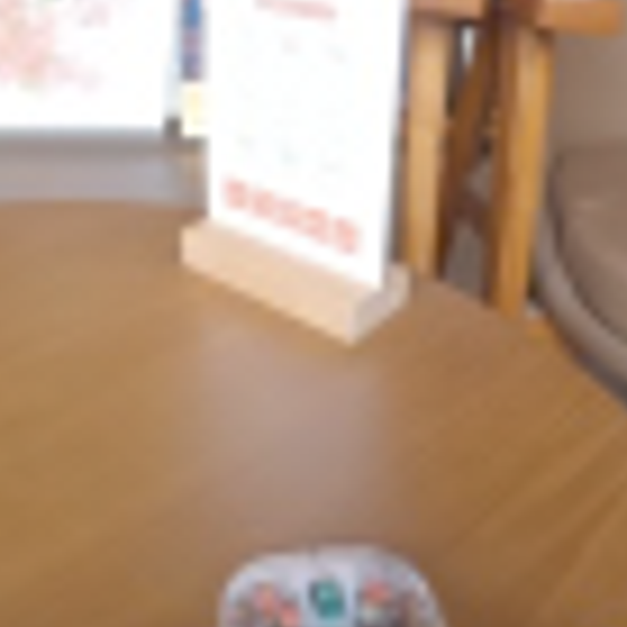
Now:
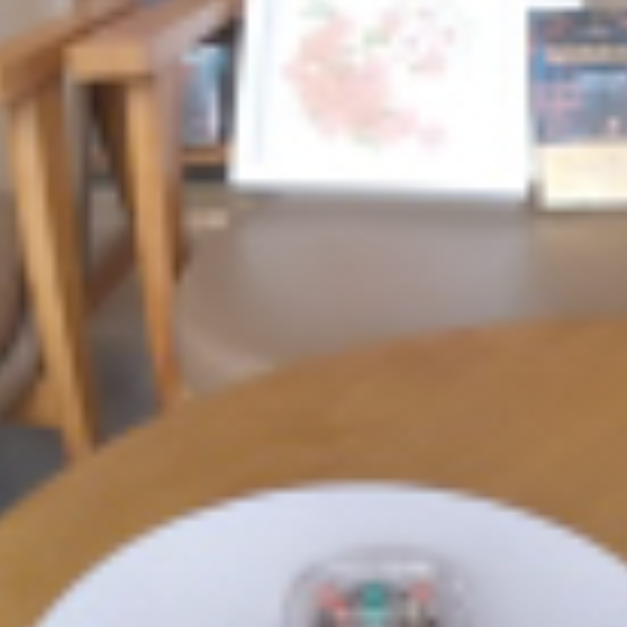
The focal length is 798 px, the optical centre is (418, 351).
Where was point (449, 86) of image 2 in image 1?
[110, 34]
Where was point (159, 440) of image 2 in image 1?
out of view
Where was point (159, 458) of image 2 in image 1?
out of view
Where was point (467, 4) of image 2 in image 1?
out of view
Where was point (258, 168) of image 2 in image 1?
out of view
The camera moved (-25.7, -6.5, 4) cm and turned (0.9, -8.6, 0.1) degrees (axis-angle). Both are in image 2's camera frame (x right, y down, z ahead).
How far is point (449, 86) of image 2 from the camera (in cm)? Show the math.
Match in image 1: (110, 34)
Lens distortion: too large to triangulate
Depth ≈ 79.3 cm
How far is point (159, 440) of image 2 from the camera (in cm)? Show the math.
Match in image 1: out of view, so can't triangulate
Depth ≈ 33.6 cm
